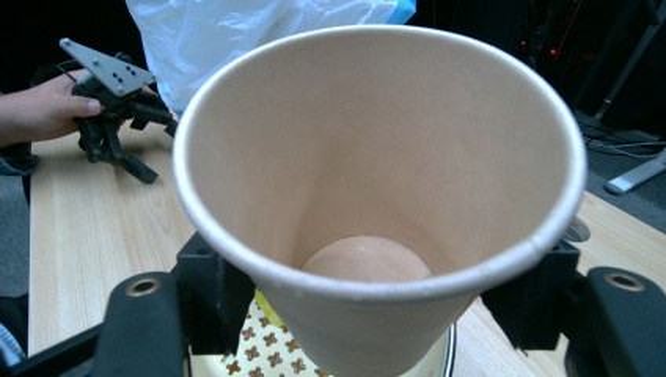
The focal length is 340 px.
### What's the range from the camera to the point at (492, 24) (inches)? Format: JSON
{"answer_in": 57.0}

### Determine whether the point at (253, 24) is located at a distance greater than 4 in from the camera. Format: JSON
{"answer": true}

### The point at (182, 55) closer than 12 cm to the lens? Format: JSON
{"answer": false}

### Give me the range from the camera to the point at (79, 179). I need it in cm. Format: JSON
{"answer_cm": 42.9}

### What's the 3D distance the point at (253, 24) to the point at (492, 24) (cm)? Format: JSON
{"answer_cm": 154.9}

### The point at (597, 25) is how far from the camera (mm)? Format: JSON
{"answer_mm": 1631}

